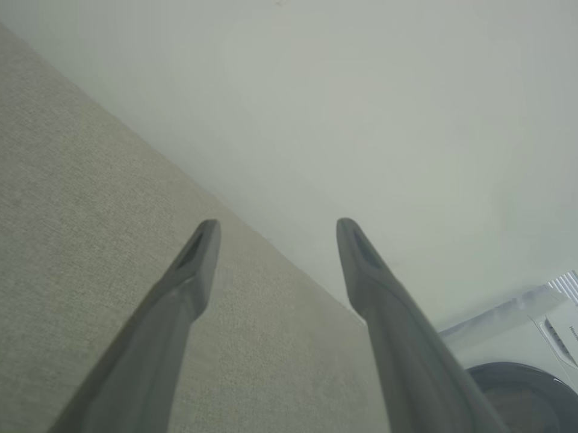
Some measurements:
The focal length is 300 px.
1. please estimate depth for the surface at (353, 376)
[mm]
approx. 469mm
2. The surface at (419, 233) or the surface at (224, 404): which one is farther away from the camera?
the surface at (419, 233)
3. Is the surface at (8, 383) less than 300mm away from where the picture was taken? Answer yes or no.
yes
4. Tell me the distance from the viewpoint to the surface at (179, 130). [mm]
approx. 569mm
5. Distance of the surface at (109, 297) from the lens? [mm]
approx. 214mm
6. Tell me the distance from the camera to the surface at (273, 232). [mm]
approx. 756mm
